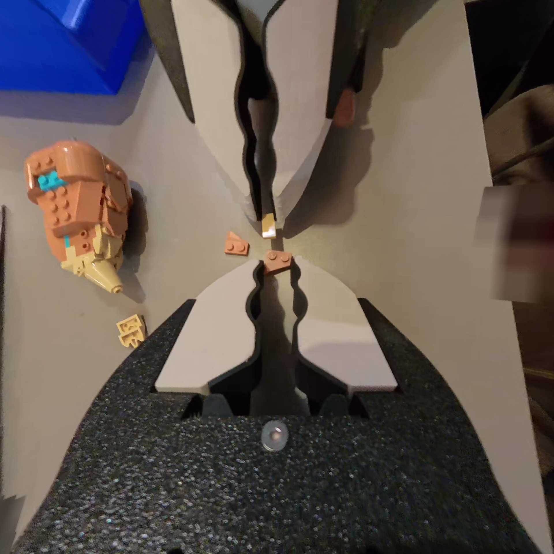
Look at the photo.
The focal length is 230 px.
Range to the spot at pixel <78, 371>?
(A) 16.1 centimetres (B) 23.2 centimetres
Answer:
(A)
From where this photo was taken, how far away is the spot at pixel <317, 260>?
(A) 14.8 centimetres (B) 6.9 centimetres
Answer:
(A)
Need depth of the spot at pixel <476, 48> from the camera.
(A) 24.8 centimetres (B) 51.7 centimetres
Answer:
(A)
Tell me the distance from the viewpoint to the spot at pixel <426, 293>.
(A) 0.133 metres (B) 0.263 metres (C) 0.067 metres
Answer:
(A)
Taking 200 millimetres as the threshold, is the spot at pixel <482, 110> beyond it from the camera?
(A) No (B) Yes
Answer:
(B)
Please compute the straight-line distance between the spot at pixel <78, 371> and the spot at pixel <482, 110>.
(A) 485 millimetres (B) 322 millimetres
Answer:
(A)
